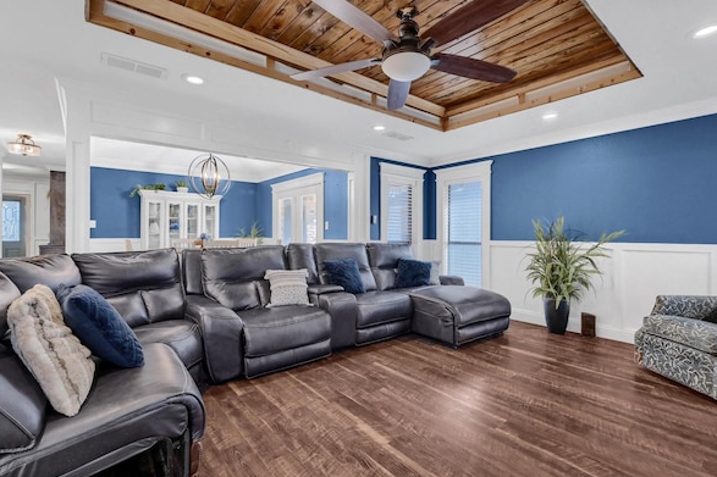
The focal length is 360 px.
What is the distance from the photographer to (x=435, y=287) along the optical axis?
4304 mm

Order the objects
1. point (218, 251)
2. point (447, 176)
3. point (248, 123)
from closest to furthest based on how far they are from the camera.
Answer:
1. point (218, 251)
2. point (248, 123)
3. point (447, 176)

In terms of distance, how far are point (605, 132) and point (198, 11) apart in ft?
14.2

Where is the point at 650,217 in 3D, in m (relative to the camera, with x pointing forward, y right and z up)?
(3.92, 3.17, 0.22)

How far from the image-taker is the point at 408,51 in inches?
83.9

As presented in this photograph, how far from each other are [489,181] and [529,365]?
9.84ft

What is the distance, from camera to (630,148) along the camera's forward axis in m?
4.04

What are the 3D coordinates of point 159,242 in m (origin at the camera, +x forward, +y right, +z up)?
(7.19, -4.03, -0.08)

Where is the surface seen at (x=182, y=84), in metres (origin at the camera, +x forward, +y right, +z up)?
(3.14, -1.54, 1.35)

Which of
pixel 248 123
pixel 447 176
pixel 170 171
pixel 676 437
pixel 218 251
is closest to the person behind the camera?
pixel 676 437

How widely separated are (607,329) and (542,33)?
331 centimetres

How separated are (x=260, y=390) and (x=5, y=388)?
1.59m

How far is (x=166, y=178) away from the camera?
7479mm

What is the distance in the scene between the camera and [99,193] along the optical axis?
6675 millimetres

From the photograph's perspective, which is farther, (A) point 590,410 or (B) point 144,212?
(B) point 144,212

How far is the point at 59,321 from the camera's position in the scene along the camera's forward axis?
1630 millimetres

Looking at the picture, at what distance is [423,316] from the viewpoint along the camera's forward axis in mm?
3878

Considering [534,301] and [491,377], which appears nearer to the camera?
[491,377]

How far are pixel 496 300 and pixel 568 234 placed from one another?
4.88 feet

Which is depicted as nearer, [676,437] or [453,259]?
[676,437]

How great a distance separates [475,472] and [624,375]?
2.05m

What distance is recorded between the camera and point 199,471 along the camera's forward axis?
5.67 feet

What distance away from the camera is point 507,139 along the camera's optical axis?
4934 millimetres
